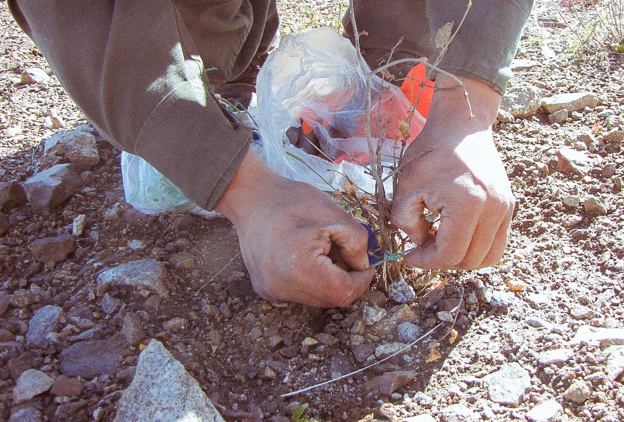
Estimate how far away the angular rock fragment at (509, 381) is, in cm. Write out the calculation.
Opposite edges: (483, 384), (530, 384)
Actual span ≈ 3.5 cm
Span in pixels = 530 - 483 = 47 px
Focal length ≈ 600 px
Depth = focal length × actual span / span in pixels = 600 × 3.5 / 47 = 44.7 cm
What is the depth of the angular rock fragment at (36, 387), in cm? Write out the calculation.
Opposite edges: (13, 401), (54, 379)
Actual span ≈ 3.3 cm
Span in pixels = √((54 - 13)² + (401 - 379)²) = 47 px
Depth = focal length × actual span / span in pixels = 600 × 3.3 / 47 = 42.1 cm
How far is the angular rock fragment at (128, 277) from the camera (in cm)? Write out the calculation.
Opposite edges: (97, 277), (167, 289)
Actual span ≈ 6.2 cm
Span in pixels = √((167 - 97)² + (289 - 277)²) = 71 px
Depth = focal length × actual span / span in pixels = 600 × 6.2 / 71 = 52.4 cm
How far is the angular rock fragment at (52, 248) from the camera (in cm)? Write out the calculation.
Opposite edges: (31, 253), (75, 244)
Actual span ≈ 4.3 cm
Span in pixels = √((75 - 31)² + (253 - 244)²) = 45 px
Depth = focal length × actual span / span in pixels = 600 × 4.3 / 45 = 57.3 cm
